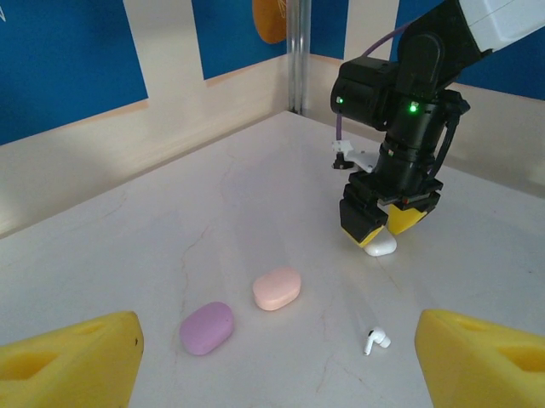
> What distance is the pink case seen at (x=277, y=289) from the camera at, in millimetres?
387 mm
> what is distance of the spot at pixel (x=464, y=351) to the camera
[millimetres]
69 mm
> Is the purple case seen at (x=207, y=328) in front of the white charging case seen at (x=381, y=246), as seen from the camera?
yes
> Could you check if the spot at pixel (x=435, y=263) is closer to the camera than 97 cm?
yes
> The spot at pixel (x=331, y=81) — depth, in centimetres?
81.3 cm
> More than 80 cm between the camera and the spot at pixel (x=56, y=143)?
no
